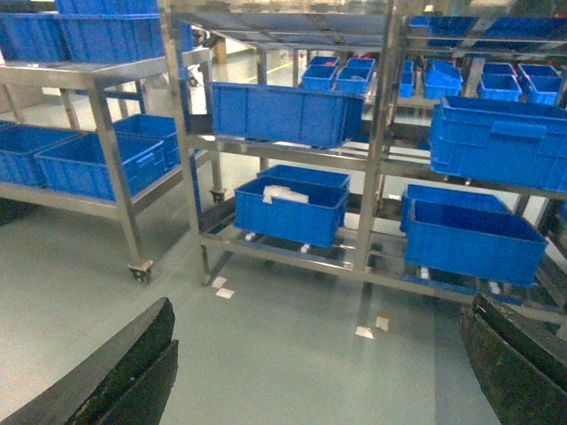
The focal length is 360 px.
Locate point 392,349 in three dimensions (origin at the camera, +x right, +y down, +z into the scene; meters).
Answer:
(0.364, 0.464, 1.307)

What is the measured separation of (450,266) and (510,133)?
0.59 meters

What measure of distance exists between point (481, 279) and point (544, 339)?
1.42 meters

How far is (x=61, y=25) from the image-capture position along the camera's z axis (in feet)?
4.57

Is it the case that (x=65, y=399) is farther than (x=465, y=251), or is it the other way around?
(x=465, y=251)

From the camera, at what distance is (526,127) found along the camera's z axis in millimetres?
786

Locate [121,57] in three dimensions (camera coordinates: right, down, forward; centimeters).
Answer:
(-66.2, -64.5, 138.5)

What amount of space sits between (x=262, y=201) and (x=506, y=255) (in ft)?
2.87

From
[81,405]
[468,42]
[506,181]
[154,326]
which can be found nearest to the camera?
[81,405]

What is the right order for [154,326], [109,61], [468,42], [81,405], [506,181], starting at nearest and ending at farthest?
1. [81,405]
2. [154,326]
3. [506,181]
4. [468,42]
5. [109,61]

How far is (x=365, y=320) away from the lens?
55.98 inches

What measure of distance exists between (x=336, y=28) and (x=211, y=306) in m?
1.13

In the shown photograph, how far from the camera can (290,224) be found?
55.05 inches

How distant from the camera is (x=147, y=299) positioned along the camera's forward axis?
4.902ft

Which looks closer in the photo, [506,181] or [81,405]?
[81,405]

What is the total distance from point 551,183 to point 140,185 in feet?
4.60

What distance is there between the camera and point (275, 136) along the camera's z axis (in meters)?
1.17

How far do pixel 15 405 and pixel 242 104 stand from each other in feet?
3.85

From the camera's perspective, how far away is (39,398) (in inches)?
2.75

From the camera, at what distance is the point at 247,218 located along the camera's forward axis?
145.2 centimetres

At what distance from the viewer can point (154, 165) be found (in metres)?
1.57

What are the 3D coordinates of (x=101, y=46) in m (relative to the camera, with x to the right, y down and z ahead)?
(-0.744, -0.689, 1.388)

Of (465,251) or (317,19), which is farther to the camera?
(465,251)
